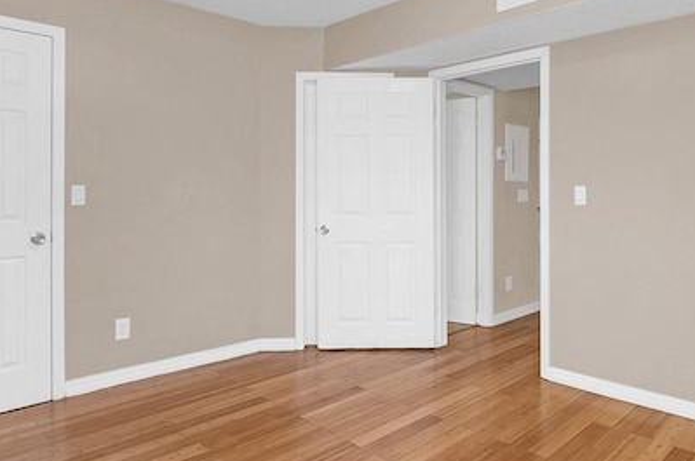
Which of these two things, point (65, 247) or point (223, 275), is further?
point (223, 275)

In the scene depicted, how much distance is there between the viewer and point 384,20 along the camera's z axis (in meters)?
3.55

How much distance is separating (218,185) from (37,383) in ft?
5.24

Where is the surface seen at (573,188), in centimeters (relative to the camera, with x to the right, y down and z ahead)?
(144, -26, 317)

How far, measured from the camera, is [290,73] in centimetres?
412

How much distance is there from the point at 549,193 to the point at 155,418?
265cm

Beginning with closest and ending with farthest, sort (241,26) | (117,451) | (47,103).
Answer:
(117,451) → (47,103) → (241,26)

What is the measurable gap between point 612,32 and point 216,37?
2.73 metres

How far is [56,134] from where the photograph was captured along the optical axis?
3320mm

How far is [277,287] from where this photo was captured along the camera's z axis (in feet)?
13.9

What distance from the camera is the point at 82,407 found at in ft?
10.8

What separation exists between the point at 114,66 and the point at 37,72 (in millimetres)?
422

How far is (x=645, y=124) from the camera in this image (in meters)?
2.79

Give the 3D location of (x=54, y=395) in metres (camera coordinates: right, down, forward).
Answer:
(-1.68, 0.95, 3.42)

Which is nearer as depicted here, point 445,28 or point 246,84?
point 445,28

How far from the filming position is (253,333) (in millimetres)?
4248

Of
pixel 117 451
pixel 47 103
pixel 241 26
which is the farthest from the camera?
pixel 241 26

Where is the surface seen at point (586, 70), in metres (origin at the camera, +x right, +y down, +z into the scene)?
(1.48, -0.99, 3.05)

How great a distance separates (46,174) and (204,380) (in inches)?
62.3

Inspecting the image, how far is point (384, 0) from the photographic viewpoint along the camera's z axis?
3.44 meters

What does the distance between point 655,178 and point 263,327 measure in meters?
2.99

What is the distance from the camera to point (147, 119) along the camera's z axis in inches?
144
